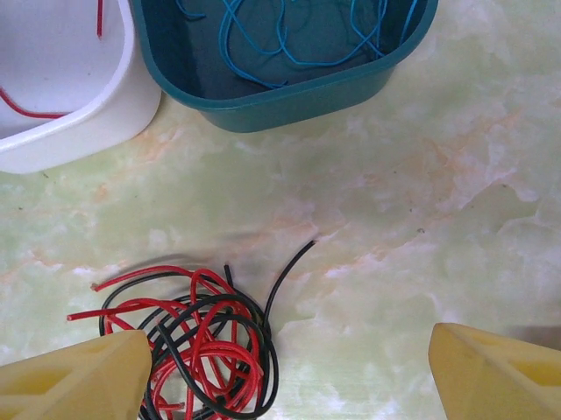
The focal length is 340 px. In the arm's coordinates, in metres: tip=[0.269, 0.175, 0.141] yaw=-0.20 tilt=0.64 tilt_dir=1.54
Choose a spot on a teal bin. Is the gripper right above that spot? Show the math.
Teal bin: pixel (184, 60)
Where the gripper would land: (313, 305)
Offset right in the image: about -0.083 m
Offset up in the image: about 0.170 m
Image right, in the arm's axes = (cos(yaw), sin(yaw)) = (cos(-0.20), sin(-0.20)) = (0.980, -0.199)
Image up, in the arm's axes = (-sin(yaw), cos(yaw)) = (0.199, 0.980)
Move = offset right * image right + offset up * image up = -0.083 * (0.980, -0.199) + 0.170 * (0.199, 0.980) = (-0.048, 0.183) m
New position = tip + move = (0.269, 0.175) + (-0.048, 0.183) = (0.221, 0.358) m
Distance to move = sqrt((-0.048)^2 + 0.183^2) = 0.189 m
Lined up (within 0.02 m)? 0.189 >= 0.02, so no
